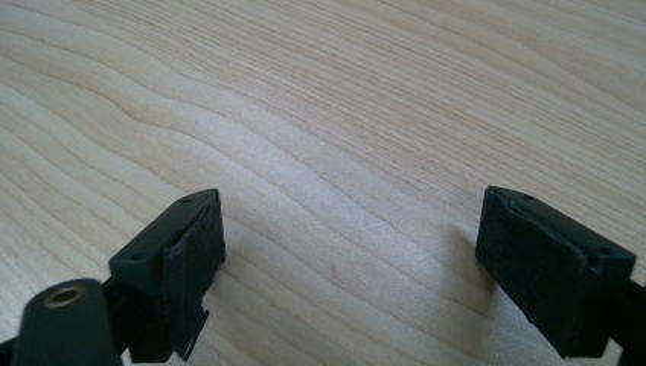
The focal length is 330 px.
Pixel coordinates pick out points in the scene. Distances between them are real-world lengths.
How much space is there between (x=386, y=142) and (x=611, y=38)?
12.7 centimetres

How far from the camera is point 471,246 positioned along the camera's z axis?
10.6cm

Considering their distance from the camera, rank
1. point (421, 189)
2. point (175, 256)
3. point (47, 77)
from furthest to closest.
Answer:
point (47, 77), point (421, 189), point (175, 256)

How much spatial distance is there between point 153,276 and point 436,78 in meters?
0.130

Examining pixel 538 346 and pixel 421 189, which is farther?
pixel 421 189

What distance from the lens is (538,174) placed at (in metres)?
0.119

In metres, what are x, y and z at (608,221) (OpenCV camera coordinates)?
(0.097, 0.013, 0.111)

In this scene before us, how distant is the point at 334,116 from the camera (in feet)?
0.426

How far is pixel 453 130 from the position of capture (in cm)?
12.8

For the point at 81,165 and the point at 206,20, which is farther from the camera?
the point at 206,20

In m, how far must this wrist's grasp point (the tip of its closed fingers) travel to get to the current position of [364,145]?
0.026

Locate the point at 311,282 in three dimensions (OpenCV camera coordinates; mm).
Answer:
(-3, 30, 99)

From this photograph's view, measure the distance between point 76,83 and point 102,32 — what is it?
3.1 centimetres

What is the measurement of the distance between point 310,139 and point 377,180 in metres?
0.030

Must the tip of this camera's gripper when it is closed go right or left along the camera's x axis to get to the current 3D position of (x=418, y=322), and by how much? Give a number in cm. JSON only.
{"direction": "right", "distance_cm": 1.9}

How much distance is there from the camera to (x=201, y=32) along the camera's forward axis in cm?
15.2

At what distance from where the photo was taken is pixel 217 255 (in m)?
0.088

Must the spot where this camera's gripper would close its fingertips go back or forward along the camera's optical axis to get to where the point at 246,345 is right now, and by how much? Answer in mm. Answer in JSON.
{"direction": "back", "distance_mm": 21}

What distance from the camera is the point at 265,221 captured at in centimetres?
10.8

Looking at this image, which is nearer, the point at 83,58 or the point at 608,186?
the point at 608,186

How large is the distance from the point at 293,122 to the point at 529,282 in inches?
3.61

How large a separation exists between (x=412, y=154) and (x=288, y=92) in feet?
0.183

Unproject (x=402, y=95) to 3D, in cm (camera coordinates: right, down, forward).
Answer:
(3.4, -3.7, 13.6)

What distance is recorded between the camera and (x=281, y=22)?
0.156 meters

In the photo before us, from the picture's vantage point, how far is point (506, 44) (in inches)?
5.98

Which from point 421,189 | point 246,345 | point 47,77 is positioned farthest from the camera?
point 47,77

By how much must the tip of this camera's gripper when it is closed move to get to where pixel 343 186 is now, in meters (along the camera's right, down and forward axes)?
(-0.001, -0.007, 0.003)
